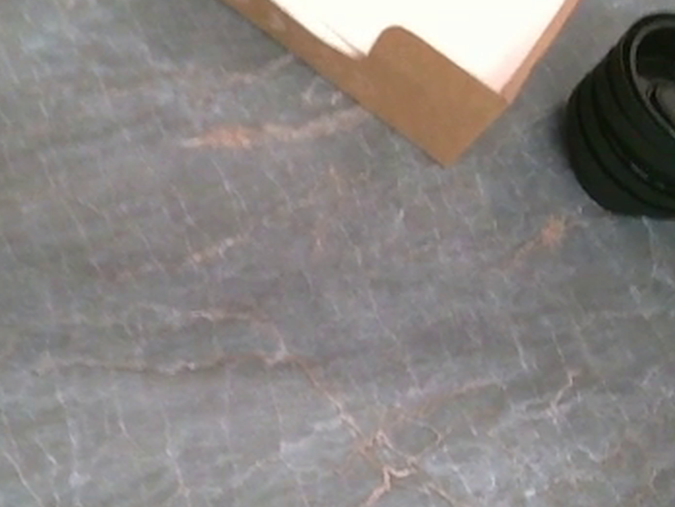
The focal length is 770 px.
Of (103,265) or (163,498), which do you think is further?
(103,265)

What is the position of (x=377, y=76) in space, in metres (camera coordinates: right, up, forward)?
(0.018, 0.080, 0.357)

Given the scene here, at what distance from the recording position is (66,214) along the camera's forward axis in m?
0.308

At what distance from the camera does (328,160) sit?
0.359 meters

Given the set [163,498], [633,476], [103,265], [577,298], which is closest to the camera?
[163,498]

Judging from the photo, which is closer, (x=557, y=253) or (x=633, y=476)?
(x=633, y=476)

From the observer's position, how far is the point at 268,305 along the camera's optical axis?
1.055 ft

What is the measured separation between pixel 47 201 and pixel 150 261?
0.048 metres

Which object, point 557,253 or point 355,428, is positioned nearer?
point 355,428

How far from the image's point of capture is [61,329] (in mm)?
289

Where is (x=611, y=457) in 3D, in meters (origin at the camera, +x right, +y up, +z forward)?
(0.127, -0.094, 0.350)

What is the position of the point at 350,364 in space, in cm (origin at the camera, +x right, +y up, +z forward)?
(0.5, -4.8, 32.4)

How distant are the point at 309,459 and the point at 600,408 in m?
0.146

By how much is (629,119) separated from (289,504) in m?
0.229

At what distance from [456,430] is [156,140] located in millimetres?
181

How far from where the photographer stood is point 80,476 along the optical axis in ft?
0.889

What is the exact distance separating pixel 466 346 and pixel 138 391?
147 millimetres

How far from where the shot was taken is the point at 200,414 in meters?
0.295

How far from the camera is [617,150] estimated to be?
0.369 meters

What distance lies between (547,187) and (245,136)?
15.7 centimetres

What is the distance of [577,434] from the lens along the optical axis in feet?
1.143

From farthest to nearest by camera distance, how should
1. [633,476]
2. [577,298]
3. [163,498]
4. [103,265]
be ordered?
[577,298]
[633,476]
[103,265]
[163,498]

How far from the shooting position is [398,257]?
1.156 ft
